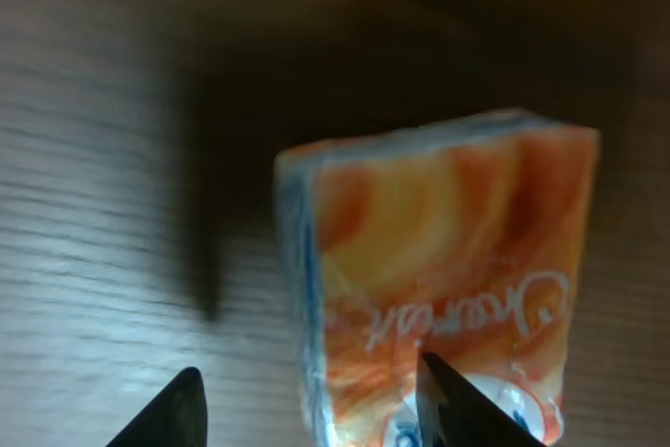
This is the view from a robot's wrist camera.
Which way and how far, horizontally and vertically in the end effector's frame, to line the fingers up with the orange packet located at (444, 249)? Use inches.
right 1.2in, up 1.1in
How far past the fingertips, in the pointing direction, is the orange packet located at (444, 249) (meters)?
0.012m
